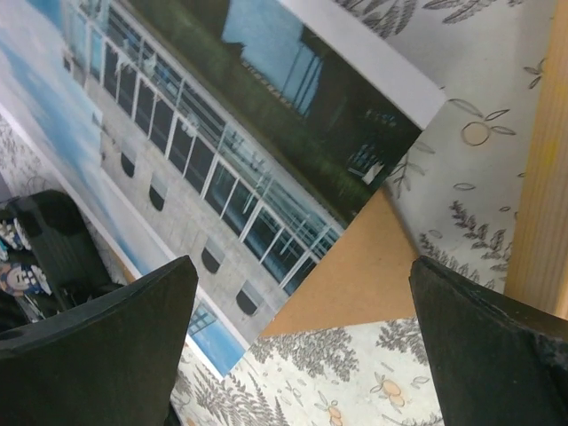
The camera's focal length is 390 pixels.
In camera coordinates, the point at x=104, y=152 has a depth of 11.8 in.
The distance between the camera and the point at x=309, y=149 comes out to 6.5 in.
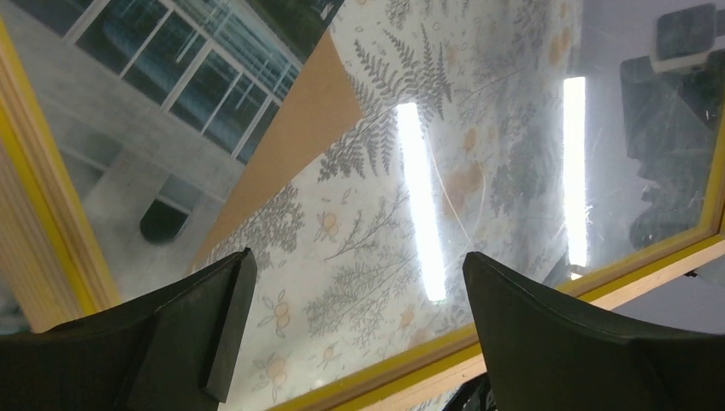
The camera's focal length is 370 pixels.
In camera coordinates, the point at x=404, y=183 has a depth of 11.2 in.
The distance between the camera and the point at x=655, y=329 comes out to 2.7 in.
